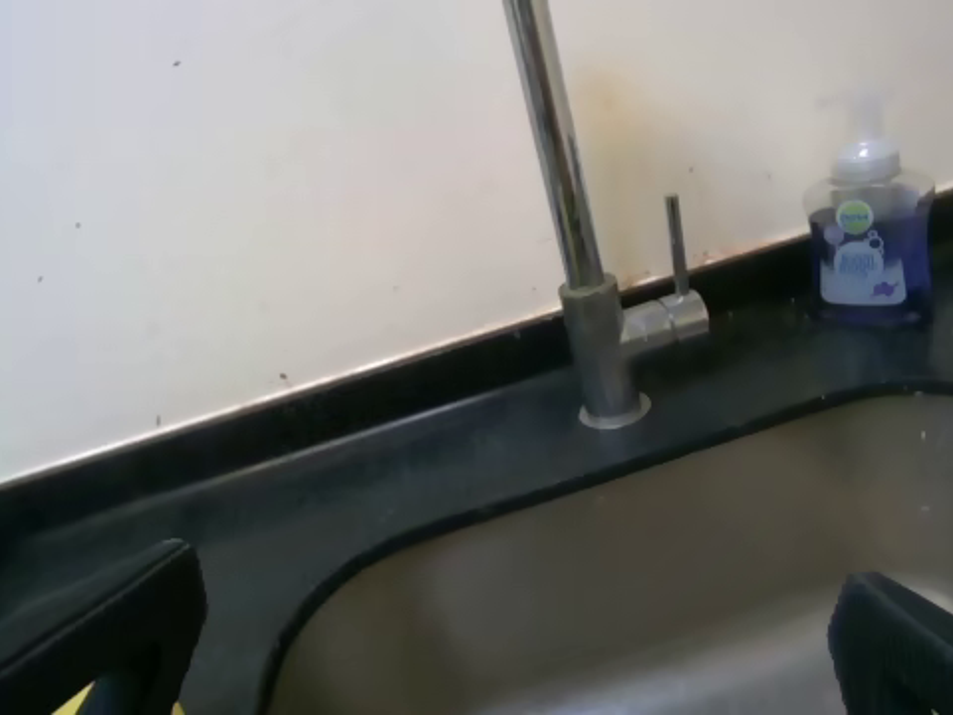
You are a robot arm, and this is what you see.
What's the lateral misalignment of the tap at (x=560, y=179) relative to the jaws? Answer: right: 0.02 meters
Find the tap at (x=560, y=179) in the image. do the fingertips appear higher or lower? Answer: lower
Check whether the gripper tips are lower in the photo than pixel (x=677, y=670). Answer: no
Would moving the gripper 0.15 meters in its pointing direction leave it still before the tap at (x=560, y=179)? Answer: yes
